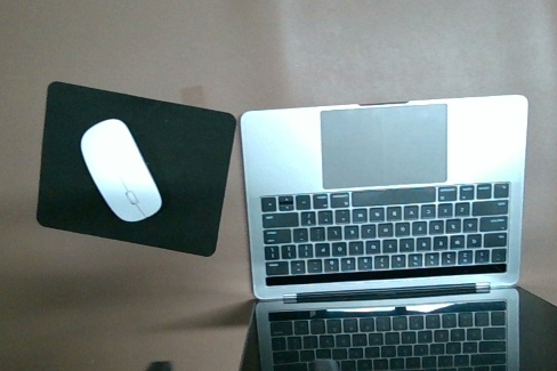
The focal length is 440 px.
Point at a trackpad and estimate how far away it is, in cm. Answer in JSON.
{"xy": [374, 145], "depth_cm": 47.1}
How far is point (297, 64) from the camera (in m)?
0.461
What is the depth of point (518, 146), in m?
0.470
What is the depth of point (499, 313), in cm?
42.4
